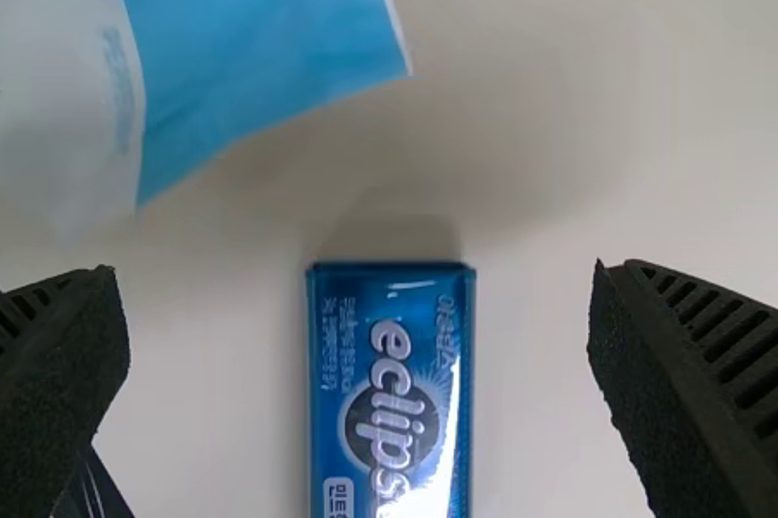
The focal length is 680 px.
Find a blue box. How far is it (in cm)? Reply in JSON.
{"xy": [392, 327], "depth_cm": 15.9}
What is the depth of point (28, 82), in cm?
12.0
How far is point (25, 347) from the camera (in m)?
0.089
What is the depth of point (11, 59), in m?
0.118
